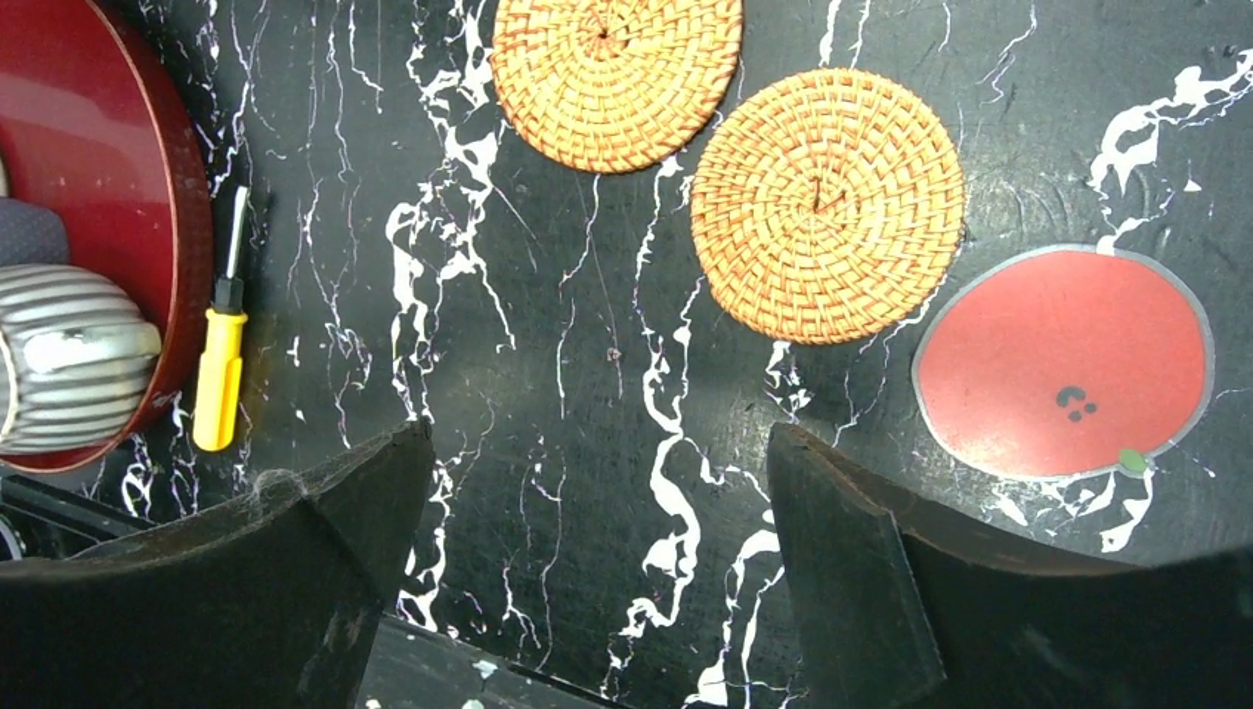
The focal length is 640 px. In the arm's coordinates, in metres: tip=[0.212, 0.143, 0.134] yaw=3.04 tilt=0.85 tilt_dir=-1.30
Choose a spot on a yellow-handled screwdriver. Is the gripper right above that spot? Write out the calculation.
Yellow-handled screwdriver: pixel (219, 361)
Going straight down, the gripper lands at: (718, 377)
Error right in the picture ≈ -0.269 m
Error up in the picture ≈ 0.000 m
Picture right, in the arm's axes = (cos(yaw), sin(yaw)) = (cos(3.04), sin(3.04)) = (-0.995, 0.101)
Picture up, in the arm's axes = (-sin(yaw), cos(yaw)) = (-0.101, -0.995)
Move = error right × picture right + error up × picture up = -0.269 × (-0.995, 0.101) + 0.000 × (-0.101, -0.995) = (0.268, -0.027) m
Target = tip + move = (0.212, 0.143) + (0.268, -0.027) = (0.480, 0.116) m
Distance to move = √(0.268² + (-0.027)²) = 0.269 m
Lined up (within 0.02 m)? 0.269 ≥ 0.02, so no
